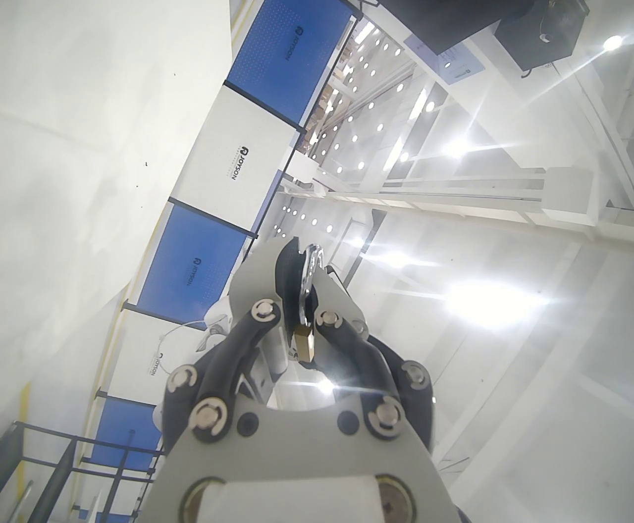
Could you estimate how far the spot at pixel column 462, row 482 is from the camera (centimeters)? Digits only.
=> 333.8
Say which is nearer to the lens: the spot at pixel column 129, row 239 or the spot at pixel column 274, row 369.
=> spot at pixel column 274, row 369
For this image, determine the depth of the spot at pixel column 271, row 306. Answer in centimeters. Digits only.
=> 8.9
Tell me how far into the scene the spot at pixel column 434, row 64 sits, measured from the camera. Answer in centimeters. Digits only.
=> 263.4
